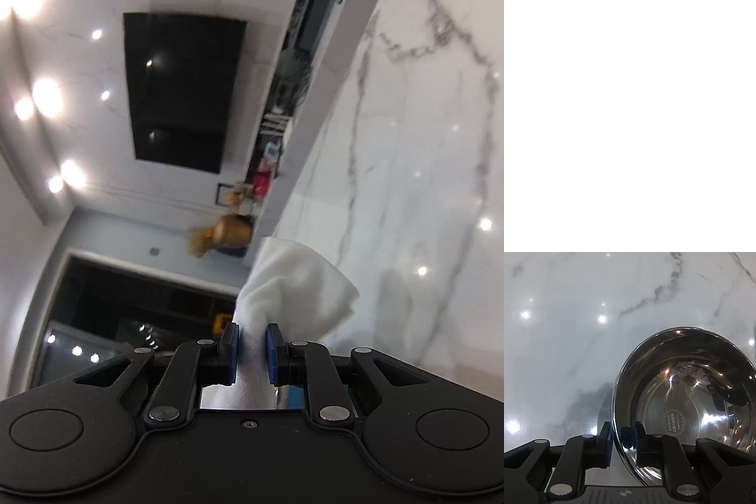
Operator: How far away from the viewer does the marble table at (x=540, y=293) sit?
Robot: 23 centimeters.
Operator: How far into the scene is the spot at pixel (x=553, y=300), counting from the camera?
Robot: 23 centimeters.
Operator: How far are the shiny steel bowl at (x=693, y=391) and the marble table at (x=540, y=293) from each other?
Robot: 20 centimeters.
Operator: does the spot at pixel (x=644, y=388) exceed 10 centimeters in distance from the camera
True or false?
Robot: True.
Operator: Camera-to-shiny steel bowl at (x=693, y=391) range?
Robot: 19 centimeters.
